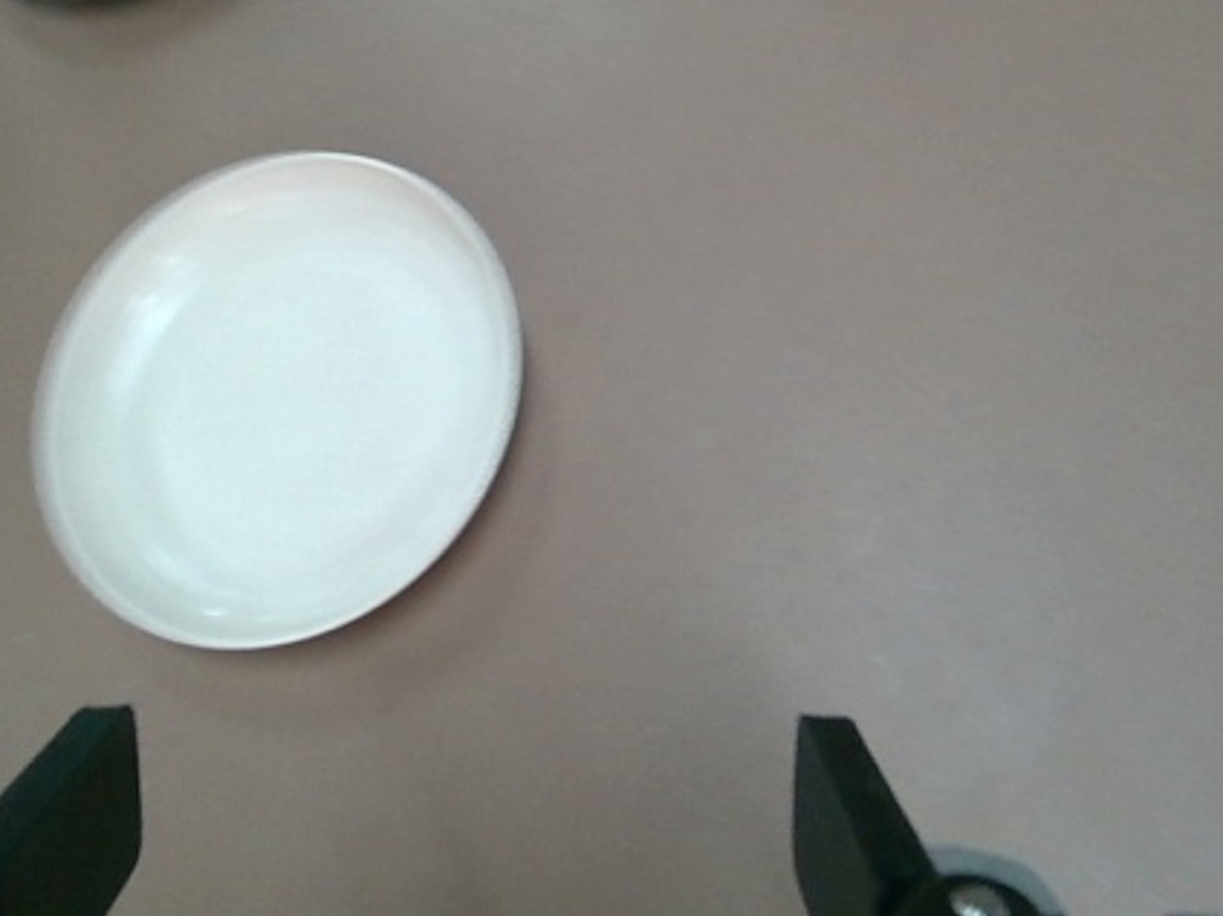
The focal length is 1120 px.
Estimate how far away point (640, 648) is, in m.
0.383
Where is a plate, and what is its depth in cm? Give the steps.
Position in the image: (276, 400)
Edges: (88, 588), (465, 212)
Span in pixels = √((465 - 88)² + (588 - 212)²) = 532 px
Real span ≈ 20.1 cm
Depth = focal length × real span / span in pixels = 1120 × 20.1 / 532 = 42.3 cm
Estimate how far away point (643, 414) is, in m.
0.413
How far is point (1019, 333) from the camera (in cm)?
38.9
